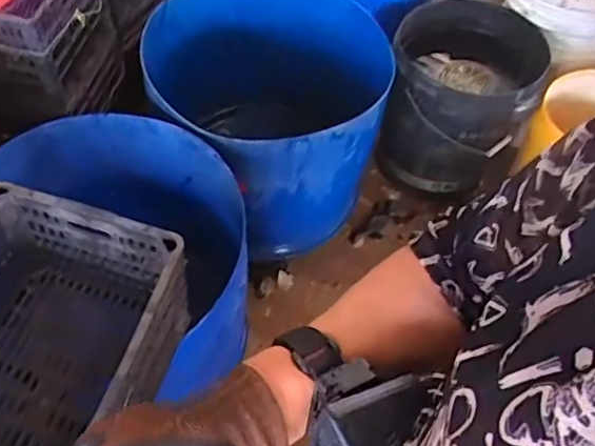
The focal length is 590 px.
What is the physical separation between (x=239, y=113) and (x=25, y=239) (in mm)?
935

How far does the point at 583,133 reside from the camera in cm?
30.5

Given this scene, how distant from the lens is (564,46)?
1552 millimetres

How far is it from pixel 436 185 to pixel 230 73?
630 millimetres

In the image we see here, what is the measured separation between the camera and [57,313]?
907mm

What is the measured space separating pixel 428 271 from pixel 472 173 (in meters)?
1.19

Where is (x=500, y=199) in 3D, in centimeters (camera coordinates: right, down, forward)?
(11.1, -1.2, 34.1)

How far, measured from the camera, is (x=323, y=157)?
4.179ft

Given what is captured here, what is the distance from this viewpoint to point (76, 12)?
3.917 ft

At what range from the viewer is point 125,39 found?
1.35 meters

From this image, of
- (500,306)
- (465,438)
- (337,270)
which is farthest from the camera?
(337,270)

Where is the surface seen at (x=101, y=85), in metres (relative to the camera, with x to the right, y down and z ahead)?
(-0.464, -0.323, 1.356)

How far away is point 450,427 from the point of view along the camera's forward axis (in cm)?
23.5

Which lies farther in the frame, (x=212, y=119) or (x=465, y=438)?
(x=212, y=119)

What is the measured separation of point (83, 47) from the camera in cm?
125.3

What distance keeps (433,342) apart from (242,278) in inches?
27.80

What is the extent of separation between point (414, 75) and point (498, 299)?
1207 millimetres

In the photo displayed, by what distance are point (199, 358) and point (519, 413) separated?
0.84 m

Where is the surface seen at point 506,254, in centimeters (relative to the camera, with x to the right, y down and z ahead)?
(11.1, 1.8, 33.4)

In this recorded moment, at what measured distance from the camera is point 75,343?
0.89 metres

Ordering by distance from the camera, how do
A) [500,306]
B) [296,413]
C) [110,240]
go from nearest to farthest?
[500,306]
[296,413]
[110,240]

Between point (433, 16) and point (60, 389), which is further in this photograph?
point (433, 16)
